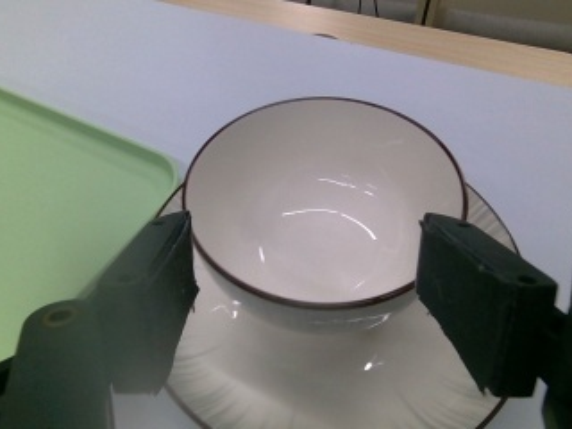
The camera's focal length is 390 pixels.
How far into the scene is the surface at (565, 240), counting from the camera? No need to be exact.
226 mm
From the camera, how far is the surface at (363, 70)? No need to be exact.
339 mm
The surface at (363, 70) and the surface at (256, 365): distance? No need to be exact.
265 mm
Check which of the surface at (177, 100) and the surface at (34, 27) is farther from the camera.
The surface at (34, 27)
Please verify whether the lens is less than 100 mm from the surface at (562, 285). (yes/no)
No
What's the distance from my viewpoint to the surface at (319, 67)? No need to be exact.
347 mm
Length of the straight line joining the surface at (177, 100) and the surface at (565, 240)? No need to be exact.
290 mm
